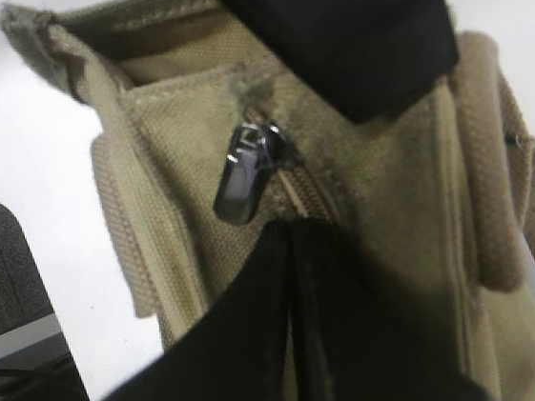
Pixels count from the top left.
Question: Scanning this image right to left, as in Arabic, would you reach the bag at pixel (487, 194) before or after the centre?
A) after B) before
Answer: B) before

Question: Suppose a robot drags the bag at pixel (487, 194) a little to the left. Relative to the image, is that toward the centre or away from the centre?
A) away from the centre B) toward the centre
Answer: B) toward the centre

